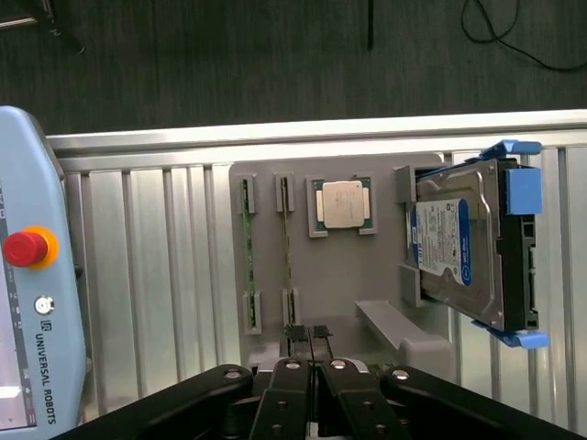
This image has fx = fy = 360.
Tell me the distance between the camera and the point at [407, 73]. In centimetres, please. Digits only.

121.4

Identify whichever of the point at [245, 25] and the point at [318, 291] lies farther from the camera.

point at [245, 25]

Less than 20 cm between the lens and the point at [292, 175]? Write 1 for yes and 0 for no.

0

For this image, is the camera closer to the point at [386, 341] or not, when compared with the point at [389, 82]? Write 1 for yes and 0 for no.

1

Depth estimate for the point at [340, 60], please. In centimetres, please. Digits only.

120.0

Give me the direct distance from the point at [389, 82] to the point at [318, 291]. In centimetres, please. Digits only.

106.1

